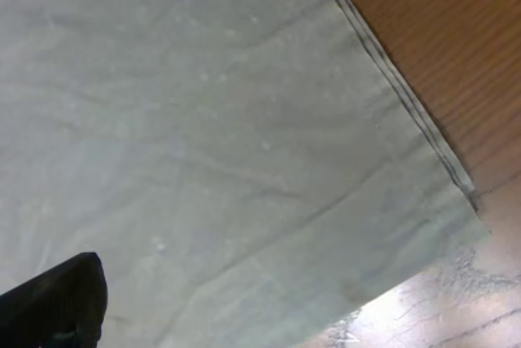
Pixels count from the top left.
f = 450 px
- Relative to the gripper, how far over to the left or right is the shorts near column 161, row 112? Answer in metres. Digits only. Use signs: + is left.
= 0.090
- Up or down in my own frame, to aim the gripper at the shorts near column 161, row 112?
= down
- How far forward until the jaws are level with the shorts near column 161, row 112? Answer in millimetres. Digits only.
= 155
